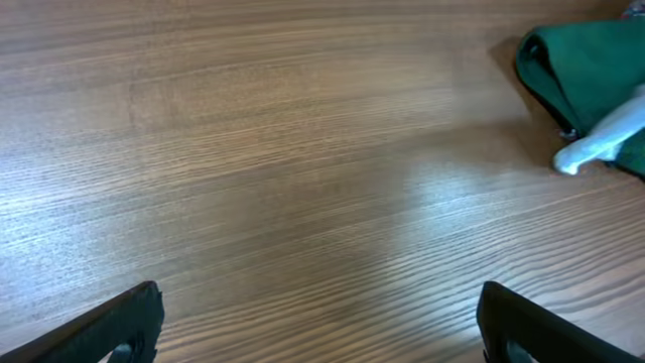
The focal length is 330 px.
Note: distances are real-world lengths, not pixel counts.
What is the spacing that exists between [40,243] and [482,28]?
0.538m

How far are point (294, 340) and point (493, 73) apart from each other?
0.400 m

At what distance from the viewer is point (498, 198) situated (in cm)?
39.3

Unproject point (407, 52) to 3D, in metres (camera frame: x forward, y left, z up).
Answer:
(0.393, -0.102, 0.156)

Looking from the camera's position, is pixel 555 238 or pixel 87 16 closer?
pixel 87 16

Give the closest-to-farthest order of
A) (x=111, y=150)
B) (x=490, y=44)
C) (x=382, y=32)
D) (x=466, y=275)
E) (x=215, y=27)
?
1. (x=111, y=150)
2. (x=215, y=27)
3. (x=466, y=275)
4. (x=382, y=32)
5. (x=490, y=44)

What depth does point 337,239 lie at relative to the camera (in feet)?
1.093

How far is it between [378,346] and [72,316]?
27.4cm

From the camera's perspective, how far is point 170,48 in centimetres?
32.1

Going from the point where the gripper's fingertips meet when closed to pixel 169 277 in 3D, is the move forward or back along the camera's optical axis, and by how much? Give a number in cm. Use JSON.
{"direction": "forward", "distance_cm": 19.3}

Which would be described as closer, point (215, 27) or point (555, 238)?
point (215, 27)

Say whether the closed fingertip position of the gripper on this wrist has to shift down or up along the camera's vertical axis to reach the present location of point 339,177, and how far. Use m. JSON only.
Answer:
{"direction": "up", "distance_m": 0.038}

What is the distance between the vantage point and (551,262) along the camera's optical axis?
1.308 feet

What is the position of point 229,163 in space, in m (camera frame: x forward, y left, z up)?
(0.318, 0.091, 0.018)

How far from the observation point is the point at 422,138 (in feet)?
1.244

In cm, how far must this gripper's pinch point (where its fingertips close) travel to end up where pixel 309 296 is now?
23.5

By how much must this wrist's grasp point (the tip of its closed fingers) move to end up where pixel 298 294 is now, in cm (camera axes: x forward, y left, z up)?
(22.0, 2.3, -7.5)

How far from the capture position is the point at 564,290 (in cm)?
39.7

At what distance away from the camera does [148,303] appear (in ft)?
0.290

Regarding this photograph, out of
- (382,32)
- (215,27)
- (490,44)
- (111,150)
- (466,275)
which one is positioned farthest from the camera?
(490,44)

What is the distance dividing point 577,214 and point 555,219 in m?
0.039

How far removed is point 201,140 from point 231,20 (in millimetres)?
134

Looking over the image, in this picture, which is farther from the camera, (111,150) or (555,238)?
(555,238)

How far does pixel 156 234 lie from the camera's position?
291 millimetres

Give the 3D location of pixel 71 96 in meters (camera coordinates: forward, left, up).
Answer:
(0.291, 0.227, 0.077)

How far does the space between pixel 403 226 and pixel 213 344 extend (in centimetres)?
21.9

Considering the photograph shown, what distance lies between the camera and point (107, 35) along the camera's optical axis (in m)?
0.308
